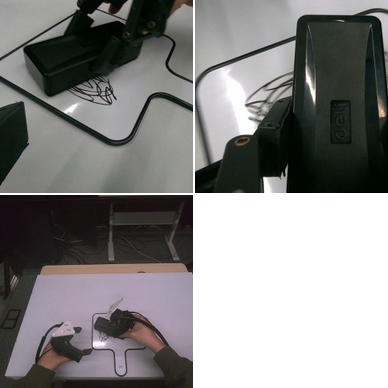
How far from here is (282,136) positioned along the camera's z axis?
0.219 feet

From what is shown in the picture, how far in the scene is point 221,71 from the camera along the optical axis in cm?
13.5

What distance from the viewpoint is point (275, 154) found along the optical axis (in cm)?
6.5

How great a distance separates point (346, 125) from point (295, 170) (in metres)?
0.029

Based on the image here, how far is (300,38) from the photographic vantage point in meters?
0.090

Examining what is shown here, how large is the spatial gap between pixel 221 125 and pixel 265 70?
4.8 centimetres

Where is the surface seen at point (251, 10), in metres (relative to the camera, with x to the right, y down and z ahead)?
(-0.032, -0.070, 0.149)

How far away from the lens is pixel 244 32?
0.144 m

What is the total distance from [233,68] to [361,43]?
0.093m

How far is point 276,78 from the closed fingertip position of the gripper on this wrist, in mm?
45

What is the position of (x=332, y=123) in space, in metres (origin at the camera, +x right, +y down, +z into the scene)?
(0.018, 0.012, 0.075)

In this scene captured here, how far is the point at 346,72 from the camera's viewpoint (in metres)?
0.081

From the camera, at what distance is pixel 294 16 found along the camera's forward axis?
142 mm

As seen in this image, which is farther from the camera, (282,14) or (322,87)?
(282,14)

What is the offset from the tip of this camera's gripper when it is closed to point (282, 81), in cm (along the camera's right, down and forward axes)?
(-3.3, -1.7, 1.7)

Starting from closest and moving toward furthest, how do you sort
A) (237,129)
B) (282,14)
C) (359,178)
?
1. (359,178)
2. (237,129)
3. (282,14)

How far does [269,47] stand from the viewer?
13.6cm

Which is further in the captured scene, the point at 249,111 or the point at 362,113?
the point at 249,111

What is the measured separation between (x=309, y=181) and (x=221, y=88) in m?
0.092

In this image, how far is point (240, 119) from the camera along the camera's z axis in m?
0.124

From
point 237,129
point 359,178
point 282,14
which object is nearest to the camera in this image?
point 359,178

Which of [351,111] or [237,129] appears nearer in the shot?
[351,111]

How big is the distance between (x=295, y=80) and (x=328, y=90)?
0.054 ft

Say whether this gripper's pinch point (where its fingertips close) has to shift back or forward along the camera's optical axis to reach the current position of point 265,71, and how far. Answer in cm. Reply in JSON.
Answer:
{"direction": "forward", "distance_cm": 2.1}

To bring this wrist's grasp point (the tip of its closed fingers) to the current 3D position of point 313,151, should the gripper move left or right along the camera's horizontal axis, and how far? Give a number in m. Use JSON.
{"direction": "left", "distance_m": 0.017}

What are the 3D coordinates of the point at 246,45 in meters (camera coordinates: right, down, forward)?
(-0.034, -0.039, 0.141)
